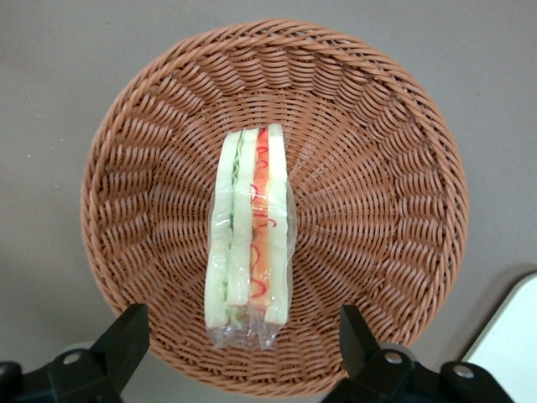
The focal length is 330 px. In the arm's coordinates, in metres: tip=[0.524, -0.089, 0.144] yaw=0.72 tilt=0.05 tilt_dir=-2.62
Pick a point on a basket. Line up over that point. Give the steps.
Basket: pixel (375, 167)
Spot straight below the gripper: (249, 296)
Gap right in the picture ≈ 0.095 m
Gap up in the picture ≈ 0.066 m
Picture right, in the arm's axes = (cos(yaw), sin(yaw)) = (cos(0.72), sin(0.72)) = (0.752, 0.659)
Picture up, in the arm's axes = (-sin(yaw), cos(yaw)) = (-0.659, 0.752)
Move = gap right × picture right + gap up × picture up = 0.095 × (0.752, 0.659) + 0.066 × (-0.659, 0.752) = (0.028, 0.112) m
New position = tip + move = (0.524, -0.089) + (0.028, 0.112) = (0.552, 0.023) m
Length of the move = √(0.028² + 0.112²) = 0.115 m
Lined up before the move (within 0.02 m)? 0.115 ≥ 0.02, so no
